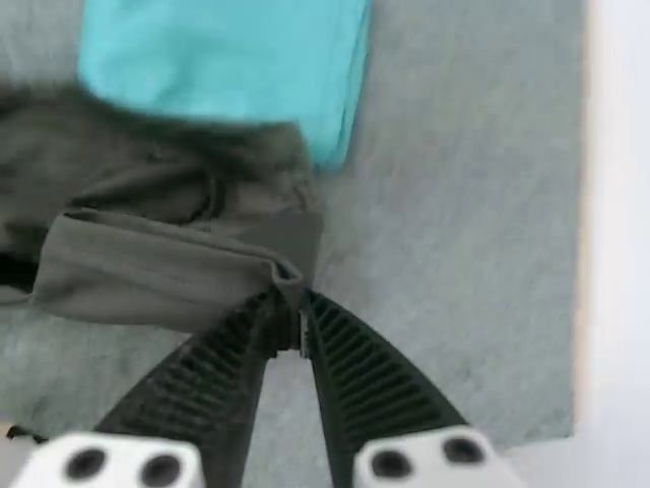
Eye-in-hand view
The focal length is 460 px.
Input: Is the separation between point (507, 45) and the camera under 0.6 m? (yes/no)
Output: yes
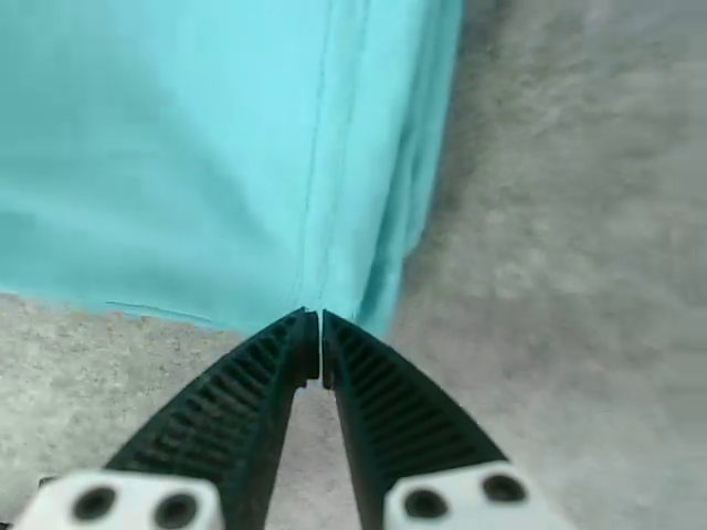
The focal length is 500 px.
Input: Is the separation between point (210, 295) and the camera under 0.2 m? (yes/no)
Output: yes
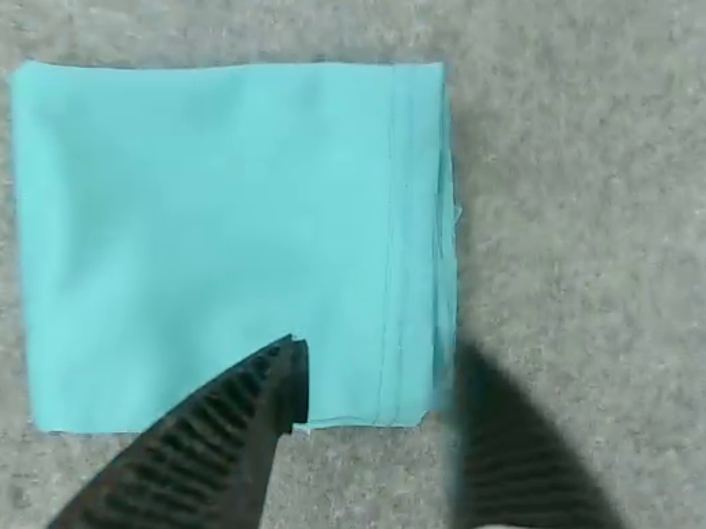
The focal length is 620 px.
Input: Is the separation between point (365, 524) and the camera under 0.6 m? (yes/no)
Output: yes
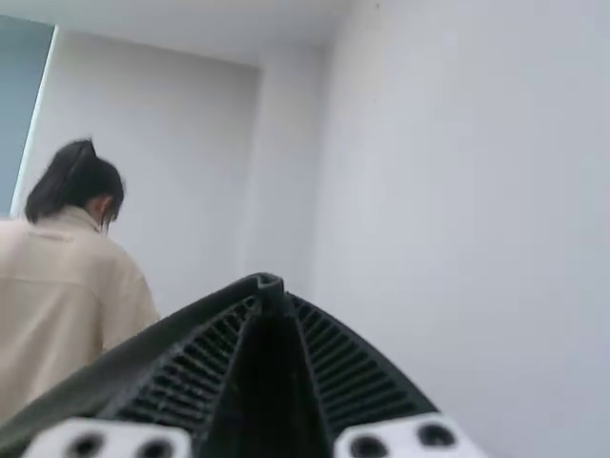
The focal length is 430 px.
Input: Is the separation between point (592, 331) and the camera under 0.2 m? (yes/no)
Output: no
